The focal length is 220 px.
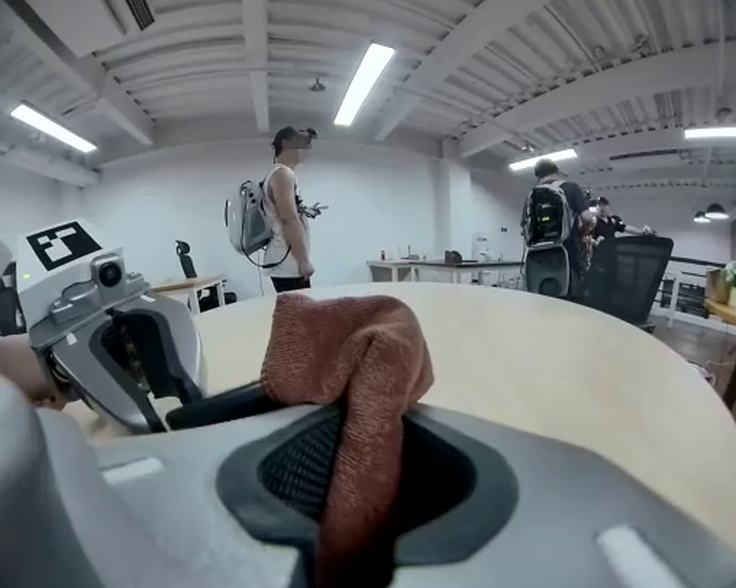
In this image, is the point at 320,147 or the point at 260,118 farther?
the point at 320,147

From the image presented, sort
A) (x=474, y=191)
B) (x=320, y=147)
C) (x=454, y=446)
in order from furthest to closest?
(x=474, y=191) → (x=320, y=147) → (x=454, y=446)

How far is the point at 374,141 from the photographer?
10.568 feet

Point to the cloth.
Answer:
(339, 345)

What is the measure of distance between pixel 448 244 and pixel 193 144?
14.929 feet

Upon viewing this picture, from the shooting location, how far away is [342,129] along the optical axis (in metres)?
3.013

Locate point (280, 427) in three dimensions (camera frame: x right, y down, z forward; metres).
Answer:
(-0.035, 0.053, 0.076)

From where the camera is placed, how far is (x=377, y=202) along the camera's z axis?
3.459 m

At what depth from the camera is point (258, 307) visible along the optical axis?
574 millimetres

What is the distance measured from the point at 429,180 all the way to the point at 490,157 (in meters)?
1.737

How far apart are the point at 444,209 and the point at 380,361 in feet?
14.078

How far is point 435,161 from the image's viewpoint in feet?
12.002

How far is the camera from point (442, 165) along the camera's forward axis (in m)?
3.640

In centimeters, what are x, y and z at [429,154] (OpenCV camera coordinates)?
(114.3, -261.8, 358.0)

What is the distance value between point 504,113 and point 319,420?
13.748 feet

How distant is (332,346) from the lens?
104 mm

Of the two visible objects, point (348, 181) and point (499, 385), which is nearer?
point (499, 385)

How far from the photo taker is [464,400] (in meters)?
0.196
